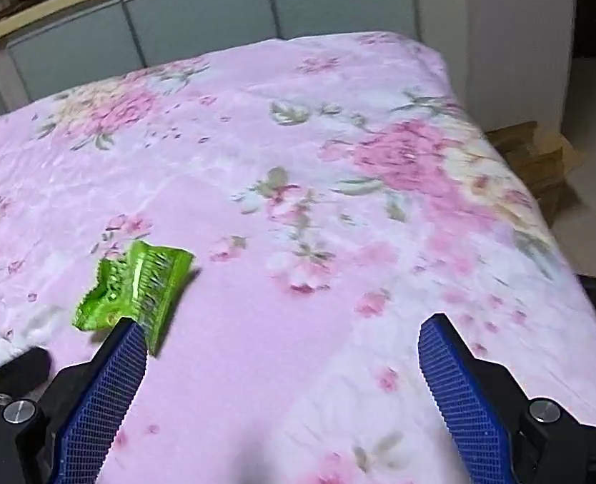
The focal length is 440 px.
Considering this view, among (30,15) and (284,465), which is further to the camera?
(30,15)

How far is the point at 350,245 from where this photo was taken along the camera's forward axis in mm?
238

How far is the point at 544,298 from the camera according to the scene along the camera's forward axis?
189 millimetres

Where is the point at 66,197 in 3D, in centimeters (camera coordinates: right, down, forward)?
(-19.1, -3.5, 32.7)

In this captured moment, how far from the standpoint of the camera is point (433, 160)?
0.906 feet

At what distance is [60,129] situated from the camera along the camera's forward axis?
416 mm

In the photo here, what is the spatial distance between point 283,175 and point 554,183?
0.909m

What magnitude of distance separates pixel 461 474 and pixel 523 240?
0.131m

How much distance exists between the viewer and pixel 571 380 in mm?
157

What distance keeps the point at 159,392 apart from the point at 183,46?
3.332ft

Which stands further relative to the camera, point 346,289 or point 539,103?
point 539,103

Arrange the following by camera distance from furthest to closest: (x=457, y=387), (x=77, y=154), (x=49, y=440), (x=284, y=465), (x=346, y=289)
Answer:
1. (x=77, y=154)
2. (x=346, y=289)
3. (x=284, y=465)
4. (x=457, y=387)
5. (x=49, y=440)

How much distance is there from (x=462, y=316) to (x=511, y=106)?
0.970 meters

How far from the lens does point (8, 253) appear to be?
290 mm

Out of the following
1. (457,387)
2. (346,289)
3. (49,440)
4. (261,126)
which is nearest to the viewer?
(49,440)

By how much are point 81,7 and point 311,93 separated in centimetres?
87.9

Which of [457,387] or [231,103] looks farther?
[231,103]

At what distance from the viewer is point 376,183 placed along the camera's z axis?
0.266 metres

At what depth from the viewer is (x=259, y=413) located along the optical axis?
0.594 feet

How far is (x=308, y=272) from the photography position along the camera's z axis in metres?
0.232

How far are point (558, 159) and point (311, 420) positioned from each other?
1.003 metres

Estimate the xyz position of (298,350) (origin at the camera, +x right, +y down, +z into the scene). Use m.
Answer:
(0.000, 0.050, 0.200)

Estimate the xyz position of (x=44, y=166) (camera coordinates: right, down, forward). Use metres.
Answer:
(-0.243, -0.069, 0.369)
